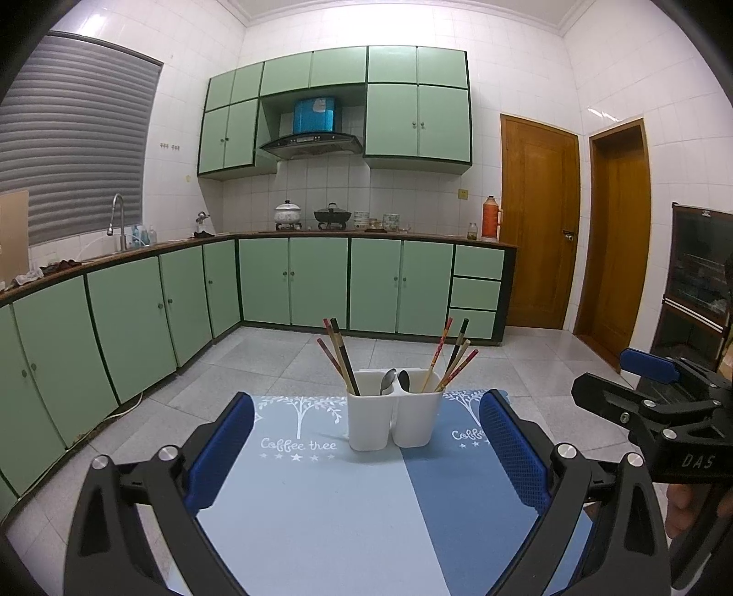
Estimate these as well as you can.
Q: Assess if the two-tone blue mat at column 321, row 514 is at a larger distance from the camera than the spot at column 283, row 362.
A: no
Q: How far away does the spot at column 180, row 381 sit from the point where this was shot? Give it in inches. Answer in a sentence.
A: The distance from the camera to the spot at column 180, row 381 is 54.9 inches.
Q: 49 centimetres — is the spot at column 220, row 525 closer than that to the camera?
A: yes
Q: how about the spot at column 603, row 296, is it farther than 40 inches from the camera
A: yes
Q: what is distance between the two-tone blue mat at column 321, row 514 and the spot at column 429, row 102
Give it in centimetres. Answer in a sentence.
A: The segment joining the two-tone blue mat at column 321, row 514 and the spot at column 429, row 102 has a length of 230.6 centimetres.
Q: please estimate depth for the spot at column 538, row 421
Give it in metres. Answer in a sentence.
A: From the viewpoint of this photo, the spot at column 538, row 421 is 1.180 metres away.
